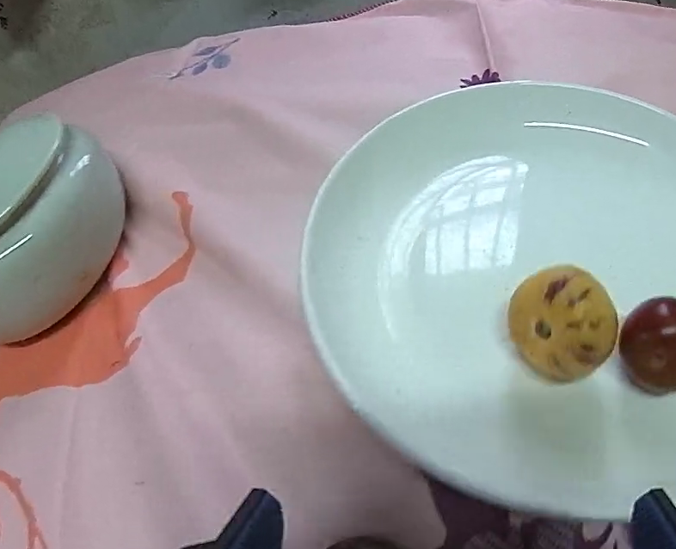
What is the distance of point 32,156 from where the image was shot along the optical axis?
0.832ft

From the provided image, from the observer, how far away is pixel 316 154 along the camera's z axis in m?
0.31

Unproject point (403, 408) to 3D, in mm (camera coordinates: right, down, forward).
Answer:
(25, 52, 200)

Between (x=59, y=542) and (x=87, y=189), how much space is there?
0.18m

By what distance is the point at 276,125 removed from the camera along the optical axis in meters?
0.33

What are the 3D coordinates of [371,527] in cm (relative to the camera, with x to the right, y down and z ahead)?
(1.0, 9.8, 18.9)

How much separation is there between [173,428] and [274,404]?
0.05m

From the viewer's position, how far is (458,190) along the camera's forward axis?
0.28 metres

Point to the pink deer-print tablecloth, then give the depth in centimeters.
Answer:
(129,410), 23.8 centimeters

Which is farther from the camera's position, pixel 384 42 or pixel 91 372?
pixel 384 42

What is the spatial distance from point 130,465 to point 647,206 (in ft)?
0.98

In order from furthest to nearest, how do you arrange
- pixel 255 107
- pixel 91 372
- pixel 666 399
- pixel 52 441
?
pixel 255 107, pixel 91 372, pixel 52 441, pixel 666 399

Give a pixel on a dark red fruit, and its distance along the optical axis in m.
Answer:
(664, 345), 0.172 m

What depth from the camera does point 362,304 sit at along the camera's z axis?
239 mm

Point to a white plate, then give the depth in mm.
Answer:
[439,169], 286 mm

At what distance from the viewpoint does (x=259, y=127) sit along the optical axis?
1.089ft

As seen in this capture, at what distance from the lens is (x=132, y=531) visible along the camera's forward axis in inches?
7.96

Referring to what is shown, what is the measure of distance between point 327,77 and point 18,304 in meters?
0.25

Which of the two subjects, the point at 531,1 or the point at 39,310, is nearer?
the point at 39,310

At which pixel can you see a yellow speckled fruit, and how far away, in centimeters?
(563, 321), 19.7 centimeters

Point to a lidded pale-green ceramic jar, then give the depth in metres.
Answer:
[26,229], 0.244 metres

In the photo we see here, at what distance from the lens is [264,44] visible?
1.374ft
